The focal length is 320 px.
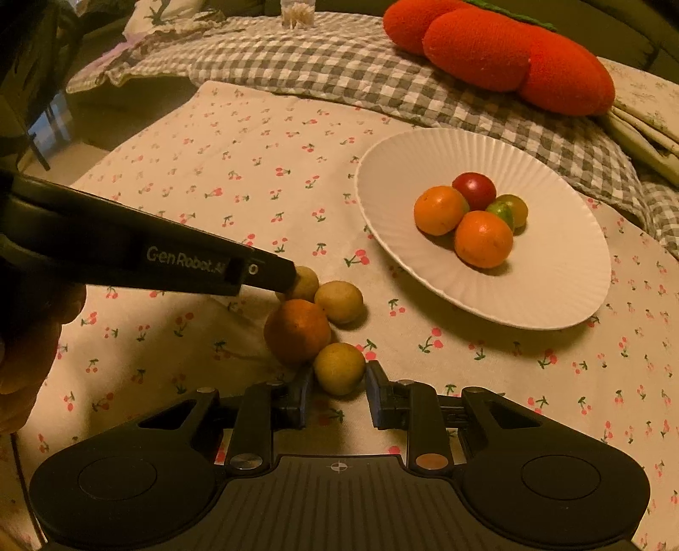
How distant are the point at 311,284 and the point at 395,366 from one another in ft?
0.23

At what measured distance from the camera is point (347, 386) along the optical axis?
0.460ft

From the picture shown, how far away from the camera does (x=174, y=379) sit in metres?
0.17

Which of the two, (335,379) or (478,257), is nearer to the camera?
(335,379)

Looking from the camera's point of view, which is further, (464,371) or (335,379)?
(464,371)

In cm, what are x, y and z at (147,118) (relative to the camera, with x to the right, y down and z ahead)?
(-48.4, -43.8, 59.5)

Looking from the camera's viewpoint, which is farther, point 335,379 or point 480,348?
point 480,348

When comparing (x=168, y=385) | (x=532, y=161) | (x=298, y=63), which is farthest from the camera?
(x=298, y=63)

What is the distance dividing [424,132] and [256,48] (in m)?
0.34

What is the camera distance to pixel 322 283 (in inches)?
8.32

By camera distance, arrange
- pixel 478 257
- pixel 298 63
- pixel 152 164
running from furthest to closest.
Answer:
1. pixel 298 63
2. pixel 152 164
3. pixel 478 257

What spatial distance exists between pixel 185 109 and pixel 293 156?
0.824 ft

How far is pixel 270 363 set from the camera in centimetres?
17.8

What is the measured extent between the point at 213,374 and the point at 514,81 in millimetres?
406

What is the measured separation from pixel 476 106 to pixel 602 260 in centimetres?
23.7

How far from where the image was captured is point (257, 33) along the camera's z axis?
420mm

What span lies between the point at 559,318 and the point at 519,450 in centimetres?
13.7

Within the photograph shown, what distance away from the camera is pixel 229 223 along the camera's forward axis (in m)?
0.24

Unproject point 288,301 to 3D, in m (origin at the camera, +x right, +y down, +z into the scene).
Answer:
(-0.029, 0.004, 0.173)

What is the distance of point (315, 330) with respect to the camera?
163 mm

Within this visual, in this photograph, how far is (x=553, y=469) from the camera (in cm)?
4.6

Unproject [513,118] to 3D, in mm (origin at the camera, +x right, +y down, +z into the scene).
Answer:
(207, -210, 297)

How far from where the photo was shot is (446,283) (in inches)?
6.79
